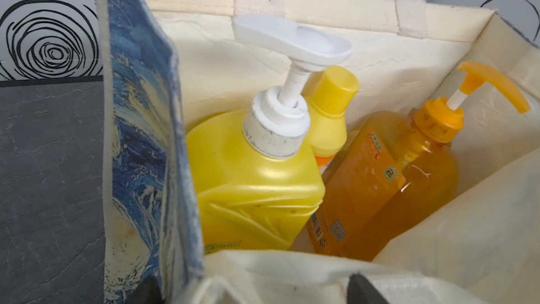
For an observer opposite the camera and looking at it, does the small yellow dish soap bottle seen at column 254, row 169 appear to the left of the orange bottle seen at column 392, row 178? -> no
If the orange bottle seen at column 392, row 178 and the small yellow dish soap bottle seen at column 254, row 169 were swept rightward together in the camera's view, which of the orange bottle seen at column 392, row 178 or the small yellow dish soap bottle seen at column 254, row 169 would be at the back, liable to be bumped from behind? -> the small yellow dish soap bottle
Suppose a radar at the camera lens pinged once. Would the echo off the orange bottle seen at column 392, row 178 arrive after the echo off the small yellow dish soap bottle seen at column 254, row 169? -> yes
